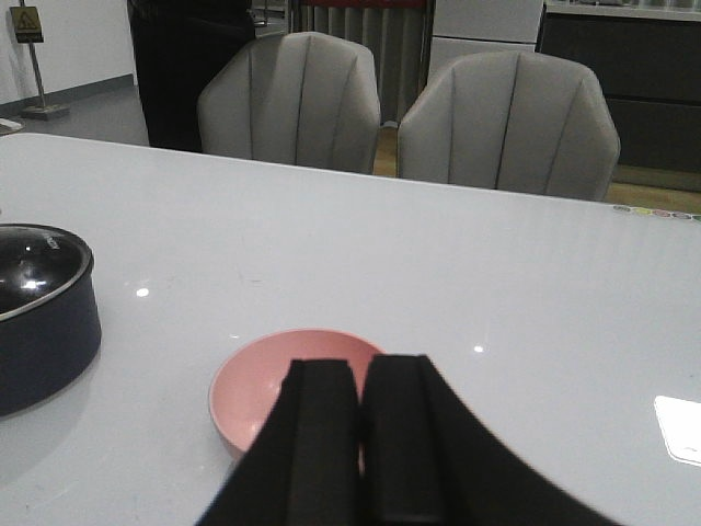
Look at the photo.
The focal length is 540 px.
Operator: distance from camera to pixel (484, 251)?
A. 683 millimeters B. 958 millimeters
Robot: A
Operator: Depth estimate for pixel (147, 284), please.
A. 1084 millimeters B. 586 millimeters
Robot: B
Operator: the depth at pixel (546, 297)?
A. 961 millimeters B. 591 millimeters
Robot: B
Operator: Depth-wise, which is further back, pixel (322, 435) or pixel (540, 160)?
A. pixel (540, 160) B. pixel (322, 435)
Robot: A
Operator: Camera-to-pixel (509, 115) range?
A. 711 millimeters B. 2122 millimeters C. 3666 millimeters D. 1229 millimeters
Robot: D
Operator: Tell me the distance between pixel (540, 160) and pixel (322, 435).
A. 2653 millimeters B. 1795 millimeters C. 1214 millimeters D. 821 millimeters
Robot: C
